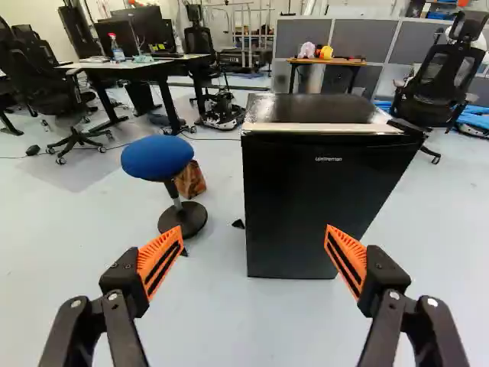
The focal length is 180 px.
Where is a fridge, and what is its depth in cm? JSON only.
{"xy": [313, 107], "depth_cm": 60.5}
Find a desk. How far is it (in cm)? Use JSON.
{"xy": [141, 67], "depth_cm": 136.5}
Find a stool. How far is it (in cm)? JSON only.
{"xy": [158, 157], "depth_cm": 76.9}
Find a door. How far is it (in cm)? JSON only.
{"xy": [286, 202], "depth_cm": 58.9}
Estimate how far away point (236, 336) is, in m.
0.760
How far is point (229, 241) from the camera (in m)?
1.105
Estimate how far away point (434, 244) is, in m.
1.079
